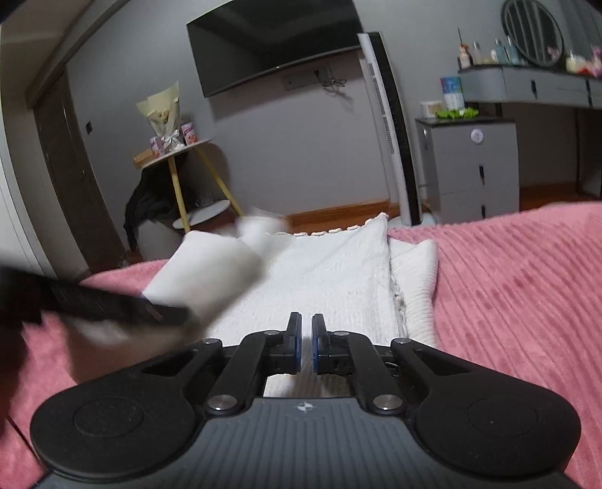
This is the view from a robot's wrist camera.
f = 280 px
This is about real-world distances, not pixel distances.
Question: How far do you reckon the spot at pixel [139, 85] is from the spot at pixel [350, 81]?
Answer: Approx. 1451 millimeters

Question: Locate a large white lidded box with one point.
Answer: Not in this picture

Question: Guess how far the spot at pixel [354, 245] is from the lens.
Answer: Approx. 234 millimeters

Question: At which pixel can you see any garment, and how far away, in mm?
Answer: [339, 271], 207 millimeters

